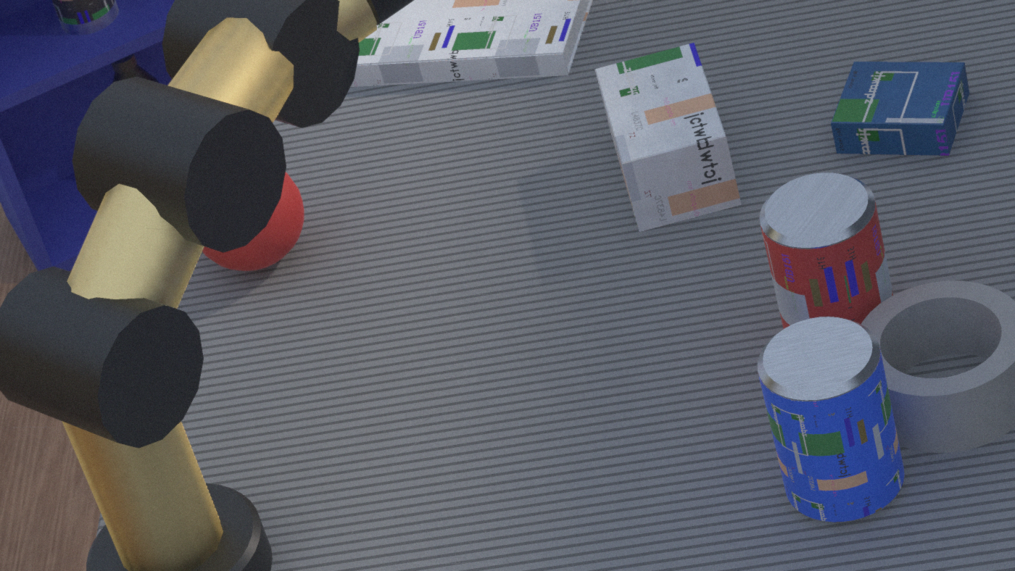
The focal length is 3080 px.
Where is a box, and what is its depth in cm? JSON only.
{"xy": [668, 137], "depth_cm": 211.7}
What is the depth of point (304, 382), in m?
2.100
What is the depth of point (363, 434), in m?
2.045
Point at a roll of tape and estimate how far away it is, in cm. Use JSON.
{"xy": [942, 331], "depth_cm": 196.4}
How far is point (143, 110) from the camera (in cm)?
184.5
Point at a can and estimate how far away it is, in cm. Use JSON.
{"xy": [825, 248], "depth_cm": 192.0}
